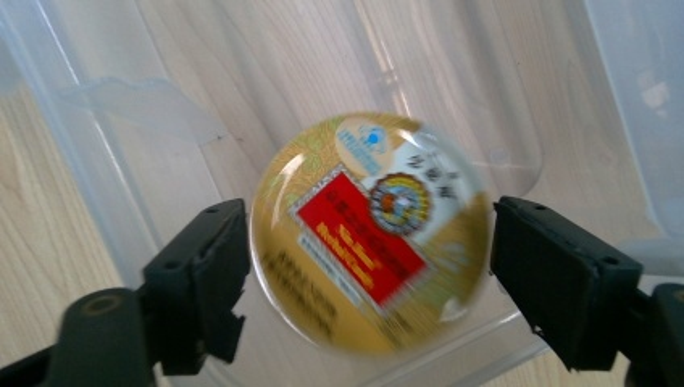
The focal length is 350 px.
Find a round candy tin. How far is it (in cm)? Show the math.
Pixel: (368, 229)
Opposite edges: (369, 113), (369, 352)
Size in pixels = 352 - 113 = 239 px
Physical size ≈ 5.9 cm
Distance = focal length × physical size / size in pixels = 350 × 5.9 / 239 = 8.6 cm
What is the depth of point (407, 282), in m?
0.087
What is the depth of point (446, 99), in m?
0.188
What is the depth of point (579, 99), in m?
0.199
